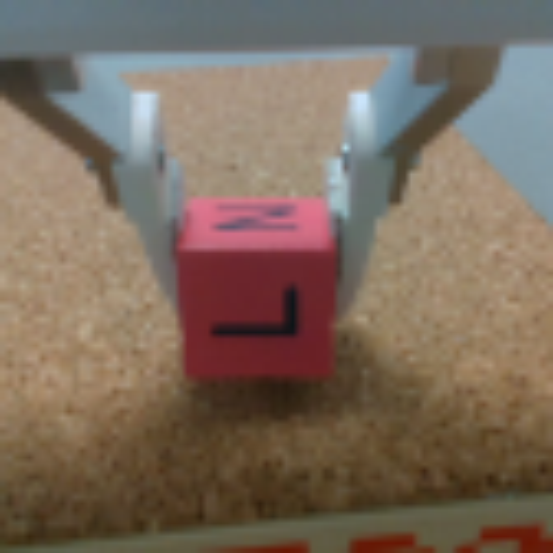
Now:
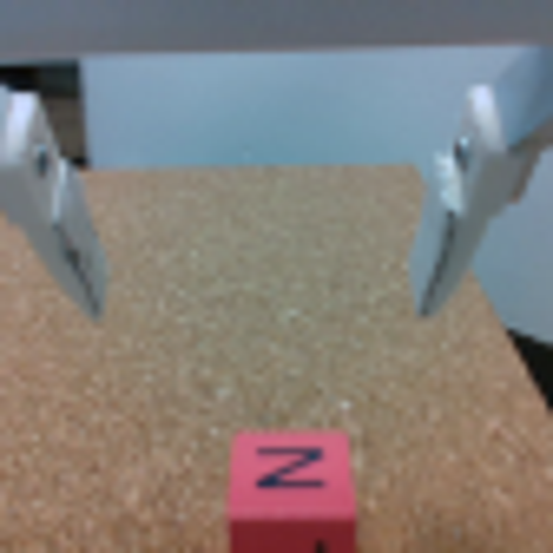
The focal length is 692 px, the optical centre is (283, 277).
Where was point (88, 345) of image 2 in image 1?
[37, 210]
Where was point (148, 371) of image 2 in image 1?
[104, 228]
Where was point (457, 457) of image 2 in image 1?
[456, 276]
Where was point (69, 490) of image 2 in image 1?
[10, 329]
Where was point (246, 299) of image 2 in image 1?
[215, 166]
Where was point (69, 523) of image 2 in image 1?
[9, 356]
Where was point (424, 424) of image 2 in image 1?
[417, 252]
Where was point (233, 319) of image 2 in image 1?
[200, 182]
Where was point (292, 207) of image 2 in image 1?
[263, 95]
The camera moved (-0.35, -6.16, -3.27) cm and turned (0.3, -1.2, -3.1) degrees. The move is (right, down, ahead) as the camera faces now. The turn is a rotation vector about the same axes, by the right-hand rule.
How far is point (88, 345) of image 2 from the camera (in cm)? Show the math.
Match in image 1: (37, 210)
Lens distortion: small
Without the rotation = (37, 210) rotated by (-0.3, 1.2, 3.1) degrees = (57, 201)
Disparity in y = 201 - 345 = -144 px
Pixels from centre = 201 - 277 = -76 px
Depth = (focal length * move down - pixels from centre * move ahead) / disparity = (692 * (-6.16) - (-76) * (-3.27)) / (-144) = (-4262.72 - 248.52) / (-144) = -4511.24 / (-144) = 31.3 cm
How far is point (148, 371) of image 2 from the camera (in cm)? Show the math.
Match in image 1: (104, 228)
Lens distortion: small
Without the rotation = (104, 228) rotated by (-0.3, 1.2, 3.1) degrees = (122, 223)
Disparity in y = 223 - 371 = -148 px
Pixels from centre = 223 - 277 = -54 px
Depth = (focal length * move down - pixels from centre * move ahead) / disparity = (692 * (-6.16) - (-54) * (-3.27)) / (-148) = (-4262.72 - 176.58) / (-148) = -4439.3 / (-148) = 30.0 cm
